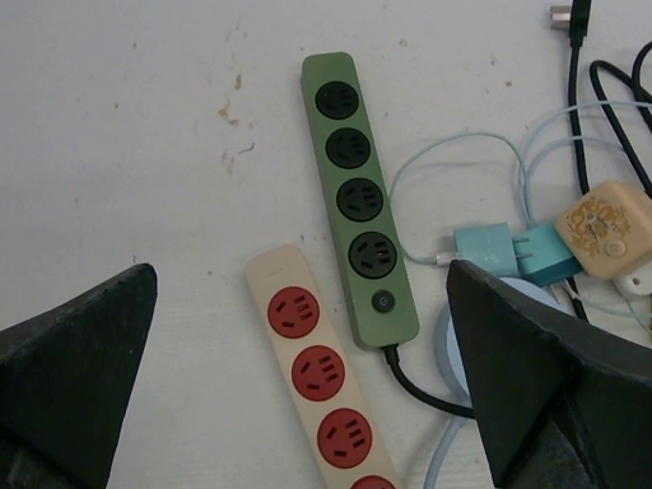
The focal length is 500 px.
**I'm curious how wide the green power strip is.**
Around 4.6 centimeters across.

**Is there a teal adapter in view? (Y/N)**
Y

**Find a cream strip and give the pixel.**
(x=320, y=368)

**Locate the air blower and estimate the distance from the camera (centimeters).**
I can't see the air blower here.

